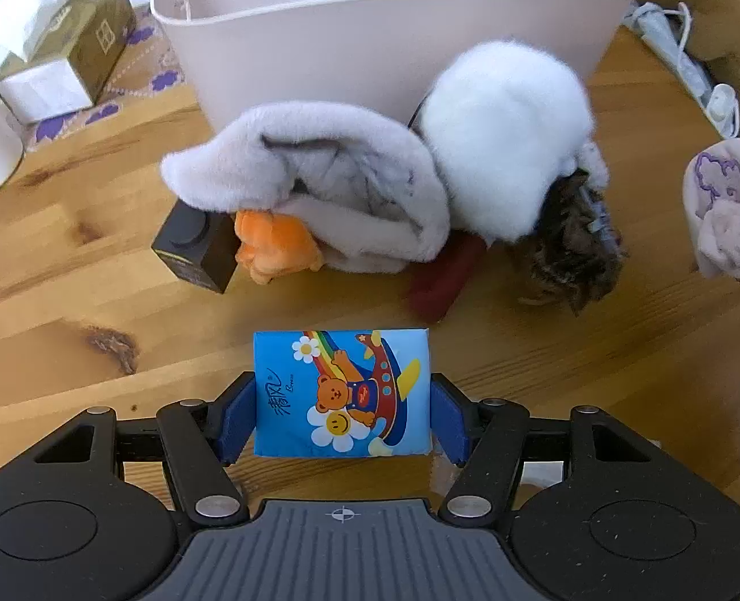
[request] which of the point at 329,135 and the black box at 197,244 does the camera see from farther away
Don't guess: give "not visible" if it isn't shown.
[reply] The black box at 197,244
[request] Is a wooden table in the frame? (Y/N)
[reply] Y
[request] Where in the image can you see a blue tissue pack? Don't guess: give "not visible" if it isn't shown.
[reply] 343,392
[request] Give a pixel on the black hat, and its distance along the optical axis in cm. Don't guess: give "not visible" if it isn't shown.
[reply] not visible
